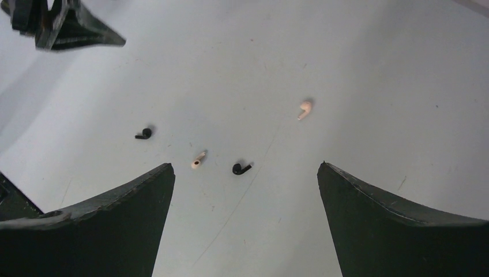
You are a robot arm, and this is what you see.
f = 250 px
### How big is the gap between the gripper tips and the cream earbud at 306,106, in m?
0.283

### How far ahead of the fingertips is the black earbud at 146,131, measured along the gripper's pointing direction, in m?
0.195

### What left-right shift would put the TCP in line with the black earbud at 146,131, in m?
0.169 to the left

